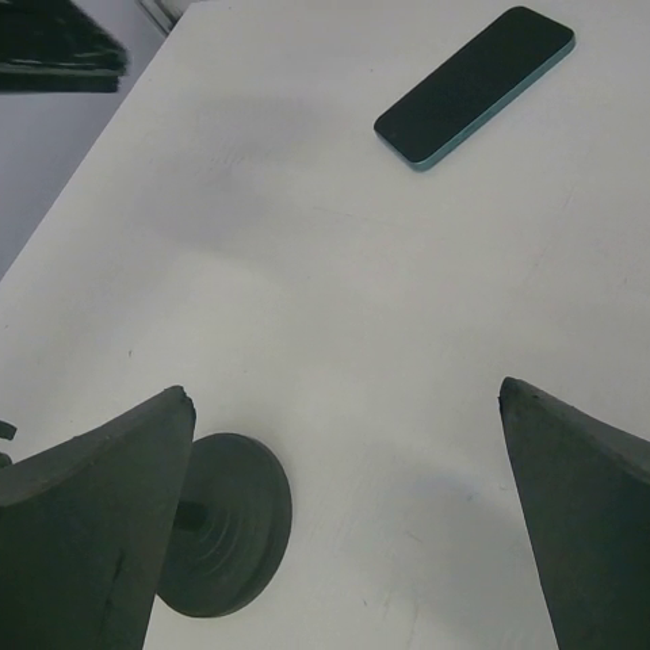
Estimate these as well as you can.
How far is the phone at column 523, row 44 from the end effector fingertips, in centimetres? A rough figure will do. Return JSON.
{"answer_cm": 35}
